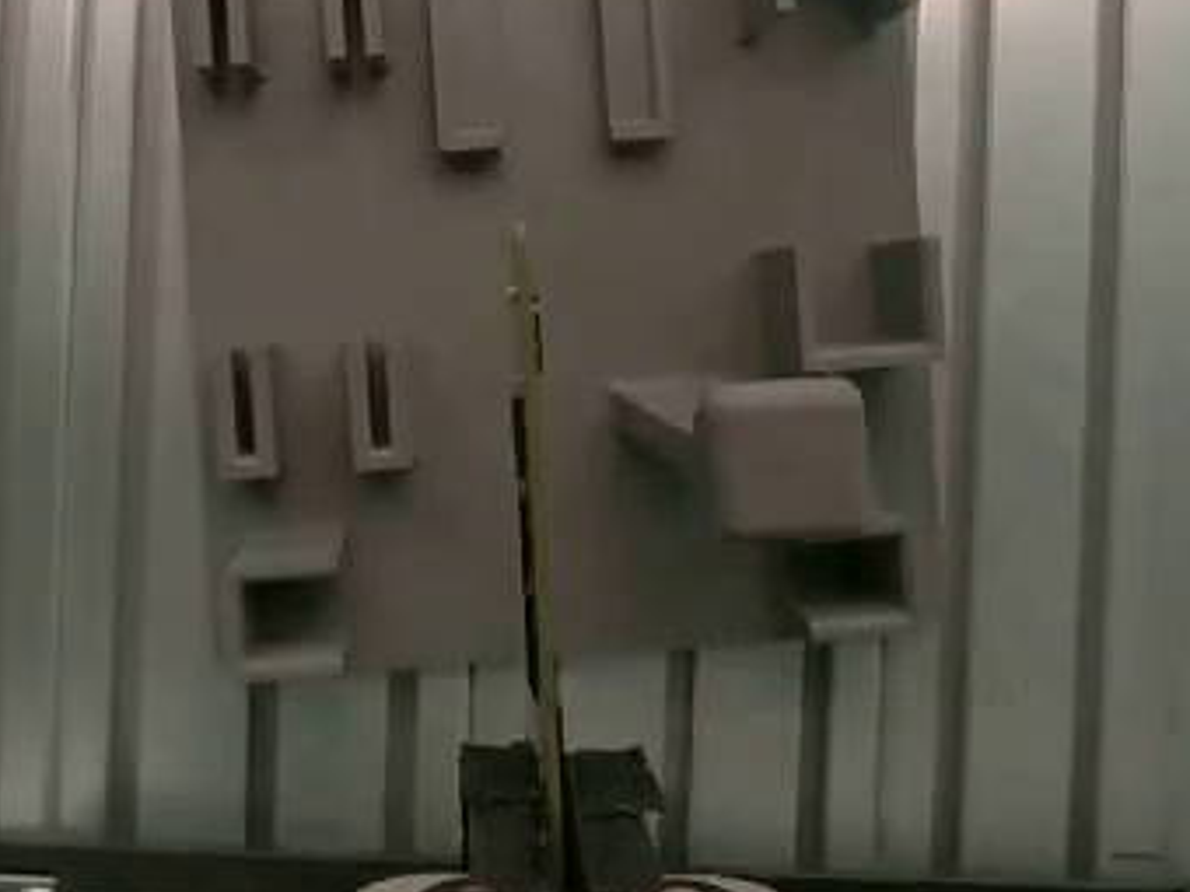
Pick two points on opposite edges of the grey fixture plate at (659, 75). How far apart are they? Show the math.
Real size ≈ 19.9 cm
Edges: (195, 297), (928, 249)
Size in the image = √((928 - 195)² + (297 - 249)²) = 735 px
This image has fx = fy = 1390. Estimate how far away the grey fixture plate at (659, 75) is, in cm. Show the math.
Depth = focal length × real size / size in the image = 1390 × 19.9 / 735 = 37.6 cm
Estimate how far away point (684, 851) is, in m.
0.398
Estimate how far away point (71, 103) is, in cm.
39.8
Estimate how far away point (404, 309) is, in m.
0.392
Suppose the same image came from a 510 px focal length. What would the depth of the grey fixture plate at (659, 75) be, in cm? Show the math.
Depth = focal length × real size / size in the image = 510 × 19.9 / 735 = 13.8 cm
